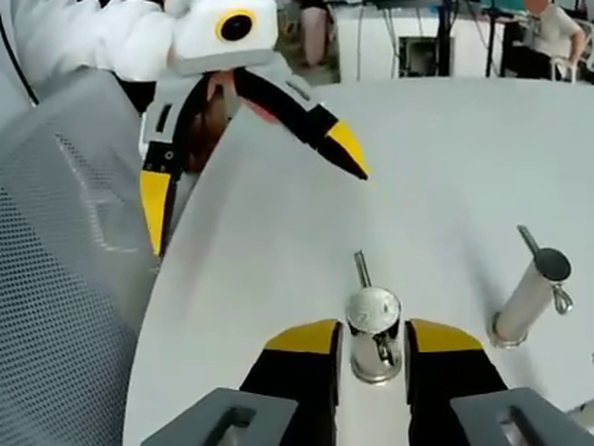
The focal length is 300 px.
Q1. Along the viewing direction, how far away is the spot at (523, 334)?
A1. 0.115 metres

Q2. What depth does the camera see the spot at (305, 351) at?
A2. 0.091 metres

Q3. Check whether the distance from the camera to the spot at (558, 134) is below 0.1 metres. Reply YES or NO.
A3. NO

